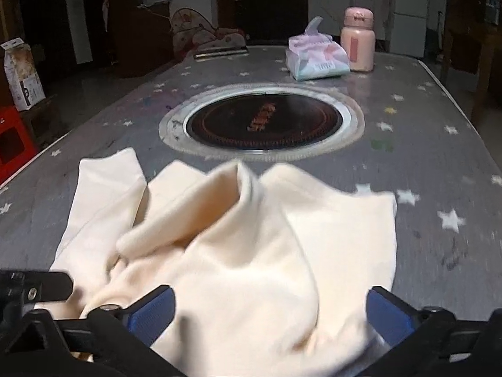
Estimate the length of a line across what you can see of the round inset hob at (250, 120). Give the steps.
Actual size ≈ 23.6 cm
Edges: (188, 120), (342, 120)
Size in the image = 342 - 188 = 154 px
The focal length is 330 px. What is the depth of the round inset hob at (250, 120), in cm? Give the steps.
Depth = focal length × actual size / size in the image = 330 × 23.6 / 154 = 50.6 cm
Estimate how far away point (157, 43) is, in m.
3.494
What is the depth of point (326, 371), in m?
0.151
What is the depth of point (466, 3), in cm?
303.1
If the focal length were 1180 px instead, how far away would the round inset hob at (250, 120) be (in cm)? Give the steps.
Depth = focal length × actual size / size in the image = 1180 × 23.6 / 154 = 180.8 cm
